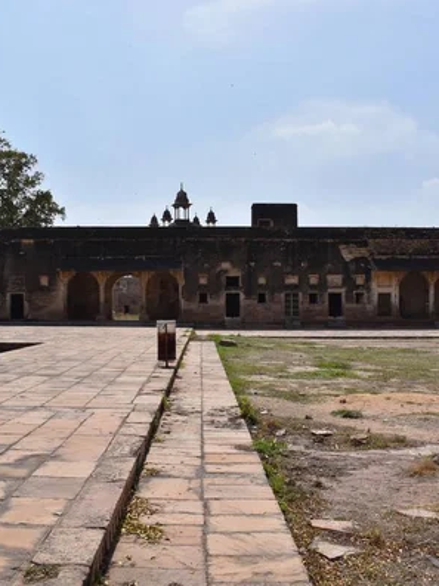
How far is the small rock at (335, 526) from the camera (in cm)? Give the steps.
Edges: (309, 523), (356, 527)
Physical size ≈ 27.1 cm
Size in the image = √((356 − 309)² + (527 − 523)²) = 47 px
Focal length ≈ 660 px
Depth = focal length × physical size / size in the image = 660 × 27.1 / 47 = 380.6 cm
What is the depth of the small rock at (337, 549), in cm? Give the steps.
Edges: (311, 543), (356, 552)
Physical size ≈ 23.7 cm
Size in the image = √((356 − 311)² + (552 − 543)²) = 46 px
Depth = focal length × physical size / size in the image = 660 × 23.7 / 46 = 340.0 cm
